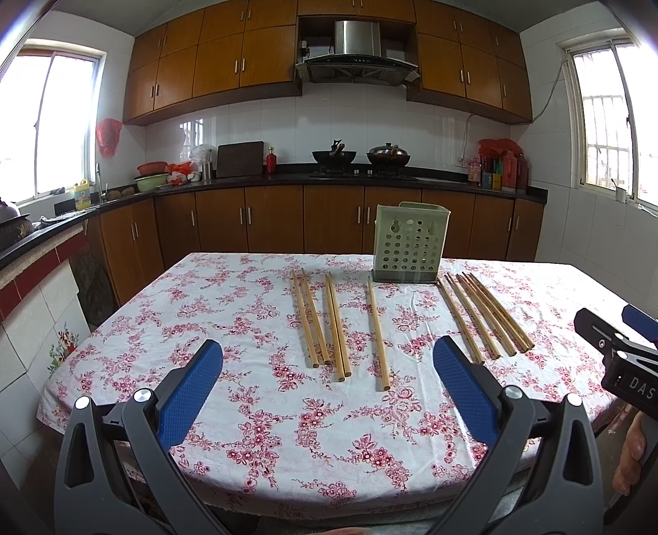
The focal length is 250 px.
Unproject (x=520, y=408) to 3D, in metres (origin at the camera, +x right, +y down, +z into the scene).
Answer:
(0.059, 0.044, 0.052)

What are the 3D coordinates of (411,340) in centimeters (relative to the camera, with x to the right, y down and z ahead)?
(10.7, 9.4, 30.6)

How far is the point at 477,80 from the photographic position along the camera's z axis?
4.327 ft

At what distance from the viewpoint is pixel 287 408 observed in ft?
0.688

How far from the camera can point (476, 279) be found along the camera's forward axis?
47.0cm

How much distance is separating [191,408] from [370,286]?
0.386 meters

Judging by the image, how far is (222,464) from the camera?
145 mm

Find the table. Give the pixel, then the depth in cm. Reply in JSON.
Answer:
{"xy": [255, 432], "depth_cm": 18.0}

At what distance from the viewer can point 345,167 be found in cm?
170.7

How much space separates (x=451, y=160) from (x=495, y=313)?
6.702ft

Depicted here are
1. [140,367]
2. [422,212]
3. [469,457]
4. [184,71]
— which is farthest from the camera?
[184,71]

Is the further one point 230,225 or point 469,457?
point 230,225

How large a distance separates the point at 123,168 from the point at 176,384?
102.14 inches

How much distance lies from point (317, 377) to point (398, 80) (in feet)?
7.021

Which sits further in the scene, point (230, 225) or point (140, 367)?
point (230, 225)

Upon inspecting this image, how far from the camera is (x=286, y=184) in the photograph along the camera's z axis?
1.499 meters

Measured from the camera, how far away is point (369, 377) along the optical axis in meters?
0.250

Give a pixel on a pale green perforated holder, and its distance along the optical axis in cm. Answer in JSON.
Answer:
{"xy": [409, 243], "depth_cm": 43.5}

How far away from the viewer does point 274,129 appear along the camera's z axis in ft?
6.128
